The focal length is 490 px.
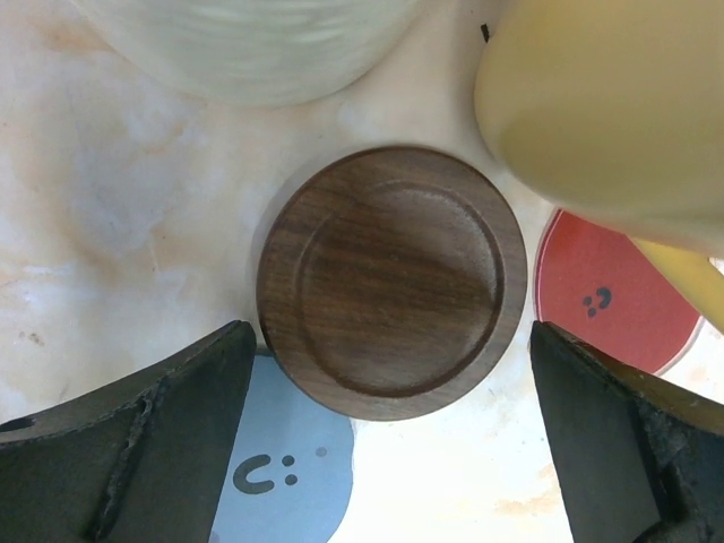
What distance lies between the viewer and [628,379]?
9.6 cm

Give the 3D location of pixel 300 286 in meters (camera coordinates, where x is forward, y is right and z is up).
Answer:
(0.149, -0.018, -0.005)

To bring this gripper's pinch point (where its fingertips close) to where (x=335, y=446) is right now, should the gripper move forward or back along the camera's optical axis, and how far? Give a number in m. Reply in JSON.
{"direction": "forward", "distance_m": 0.022}

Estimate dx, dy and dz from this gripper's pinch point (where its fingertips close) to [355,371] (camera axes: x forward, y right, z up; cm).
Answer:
(1.0, -1.0, -1.3)

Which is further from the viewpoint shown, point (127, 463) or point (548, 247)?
point (548, 247)

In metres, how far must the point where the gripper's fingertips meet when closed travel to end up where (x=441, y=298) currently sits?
0.024

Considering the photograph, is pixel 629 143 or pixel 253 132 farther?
pixel 253 132

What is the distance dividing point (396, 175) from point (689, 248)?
8.2 centimetres

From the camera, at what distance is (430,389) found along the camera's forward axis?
16.5 centimetres

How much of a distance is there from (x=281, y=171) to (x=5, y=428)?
0.094m

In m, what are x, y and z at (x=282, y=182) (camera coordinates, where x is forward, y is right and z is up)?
(0.149, -0.024, 0.027)

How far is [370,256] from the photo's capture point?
6.01 inches

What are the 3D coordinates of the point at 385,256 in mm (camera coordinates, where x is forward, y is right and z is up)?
(154, 7, 5)

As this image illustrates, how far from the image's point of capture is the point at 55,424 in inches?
3.05

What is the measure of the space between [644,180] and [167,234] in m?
0.123

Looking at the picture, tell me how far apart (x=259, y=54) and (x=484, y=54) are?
0.277 feet

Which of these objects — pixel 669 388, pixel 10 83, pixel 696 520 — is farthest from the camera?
pixel 10 83

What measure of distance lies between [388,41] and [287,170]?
47 millimetres

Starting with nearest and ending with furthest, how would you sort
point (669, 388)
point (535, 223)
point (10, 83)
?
point (669, 388)
point (10, 83)
point (535, 223)

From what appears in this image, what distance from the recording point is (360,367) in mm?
159

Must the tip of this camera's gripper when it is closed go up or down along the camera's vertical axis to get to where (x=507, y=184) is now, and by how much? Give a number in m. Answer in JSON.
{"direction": "up", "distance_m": 0.049}

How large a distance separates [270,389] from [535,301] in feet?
0.321

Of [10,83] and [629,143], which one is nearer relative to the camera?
[629,143]

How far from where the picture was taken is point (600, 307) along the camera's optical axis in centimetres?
18.1

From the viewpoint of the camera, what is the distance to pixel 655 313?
187 mm

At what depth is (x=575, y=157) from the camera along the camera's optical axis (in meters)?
0.099

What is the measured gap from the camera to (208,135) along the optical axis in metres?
0.142
